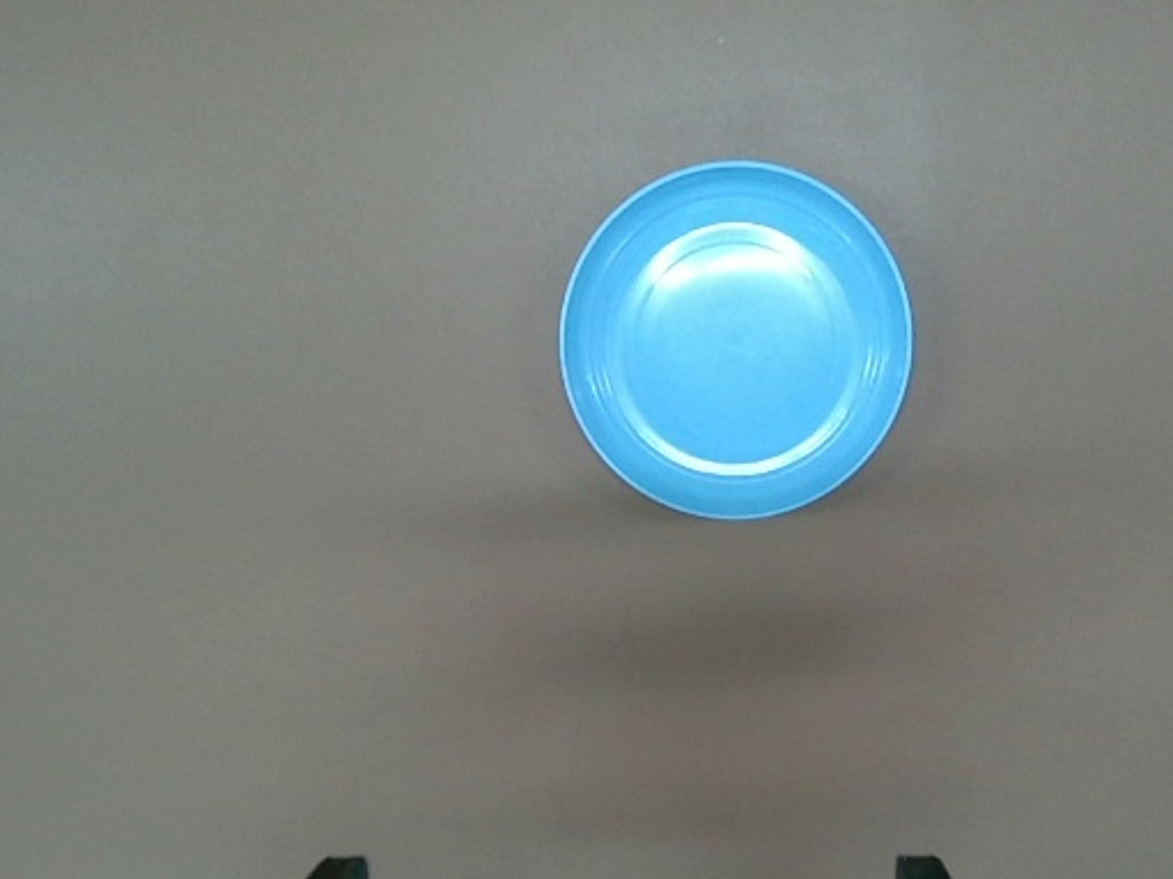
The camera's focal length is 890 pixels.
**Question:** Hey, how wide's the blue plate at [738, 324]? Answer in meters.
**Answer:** 0.196 meters

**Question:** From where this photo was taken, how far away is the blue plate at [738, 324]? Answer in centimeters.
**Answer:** Estimated at 51.3 centimeters.

